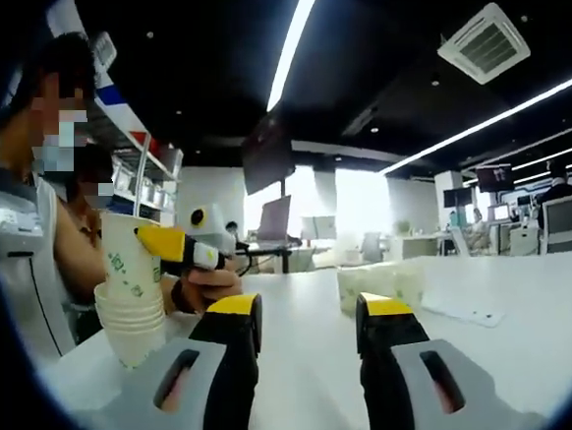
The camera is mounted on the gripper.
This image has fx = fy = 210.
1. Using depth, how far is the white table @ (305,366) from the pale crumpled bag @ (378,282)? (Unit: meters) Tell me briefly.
About 0.20 metres apart.
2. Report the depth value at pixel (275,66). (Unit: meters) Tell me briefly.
Depth: 2.06 metres.
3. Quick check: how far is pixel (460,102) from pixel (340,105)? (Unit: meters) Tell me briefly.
2.08 metres or so.
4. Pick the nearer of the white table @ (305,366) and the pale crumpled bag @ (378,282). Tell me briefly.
The white table, it seems.
